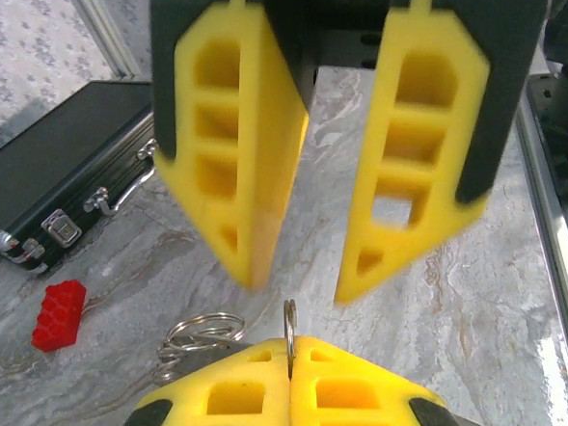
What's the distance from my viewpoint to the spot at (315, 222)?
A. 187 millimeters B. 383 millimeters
B
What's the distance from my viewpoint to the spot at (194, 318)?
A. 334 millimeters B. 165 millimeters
A
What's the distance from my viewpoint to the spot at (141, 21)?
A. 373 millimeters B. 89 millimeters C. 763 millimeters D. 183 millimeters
C
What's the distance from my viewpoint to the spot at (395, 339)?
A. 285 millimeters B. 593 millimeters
A
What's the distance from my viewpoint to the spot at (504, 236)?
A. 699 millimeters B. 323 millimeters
B
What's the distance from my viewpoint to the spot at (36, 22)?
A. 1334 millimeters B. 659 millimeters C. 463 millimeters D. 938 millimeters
B
